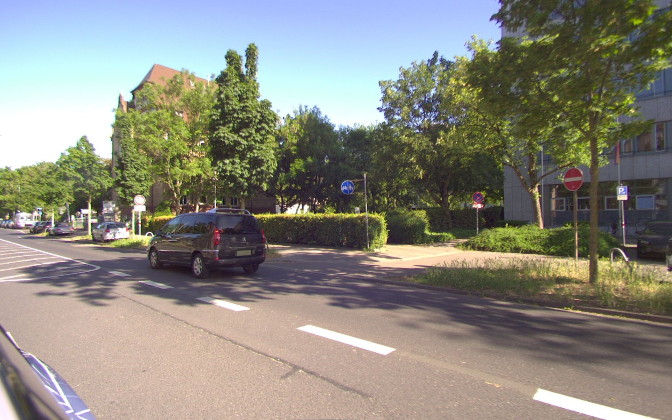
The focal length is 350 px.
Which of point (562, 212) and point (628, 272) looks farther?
point (562, 212)

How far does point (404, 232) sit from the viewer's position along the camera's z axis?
20117 mm

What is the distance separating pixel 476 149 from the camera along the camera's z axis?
695 inches

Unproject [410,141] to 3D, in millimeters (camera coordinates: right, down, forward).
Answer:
(5556, -4603, 24441)

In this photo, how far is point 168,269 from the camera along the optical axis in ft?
33.9

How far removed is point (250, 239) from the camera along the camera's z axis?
8480mm

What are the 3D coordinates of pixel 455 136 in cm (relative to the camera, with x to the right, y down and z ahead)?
(737, -413, 2057)

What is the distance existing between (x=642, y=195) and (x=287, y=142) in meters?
33.1

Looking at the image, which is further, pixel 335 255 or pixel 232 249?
pixel 335 255

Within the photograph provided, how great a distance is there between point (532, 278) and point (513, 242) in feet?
32.9

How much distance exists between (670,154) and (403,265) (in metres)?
23.5

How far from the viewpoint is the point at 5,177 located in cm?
7996

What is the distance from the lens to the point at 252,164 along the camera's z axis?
13870mm

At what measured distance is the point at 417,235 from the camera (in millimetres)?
19638

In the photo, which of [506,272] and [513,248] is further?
[513,248]

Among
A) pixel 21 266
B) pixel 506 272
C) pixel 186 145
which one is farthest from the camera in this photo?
pixel 186 145

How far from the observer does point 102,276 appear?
948 cm

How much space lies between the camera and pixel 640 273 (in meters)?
7.31

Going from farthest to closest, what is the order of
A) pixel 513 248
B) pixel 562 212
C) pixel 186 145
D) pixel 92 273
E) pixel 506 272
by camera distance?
pixel 186 145 → pixel 562 212 → pixel 513 248 → pixel 92 273 → pixel 506 272

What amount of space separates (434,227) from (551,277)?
1692cm

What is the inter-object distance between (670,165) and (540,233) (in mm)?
14477

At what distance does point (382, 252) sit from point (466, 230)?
16497 millimetres

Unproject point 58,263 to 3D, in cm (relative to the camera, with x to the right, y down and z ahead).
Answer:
(-979, 190, 1258)
